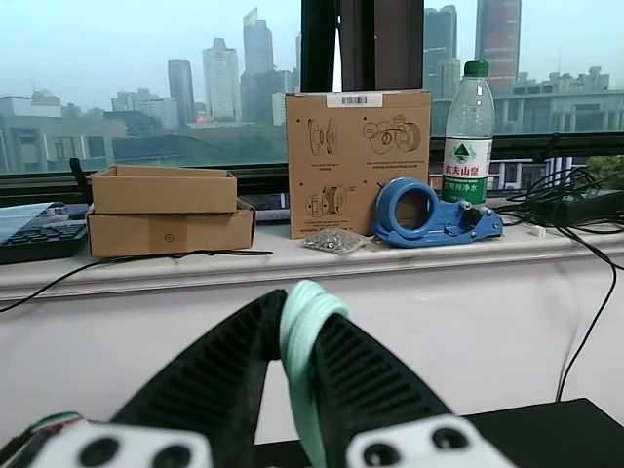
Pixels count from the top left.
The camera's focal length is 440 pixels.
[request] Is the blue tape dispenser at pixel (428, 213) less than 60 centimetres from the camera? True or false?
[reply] True
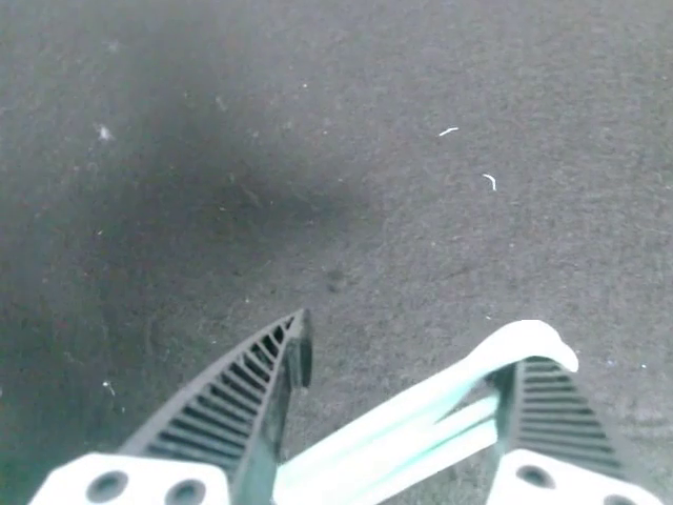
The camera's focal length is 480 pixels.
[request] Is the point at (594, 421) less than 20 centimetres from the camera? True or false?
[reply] True
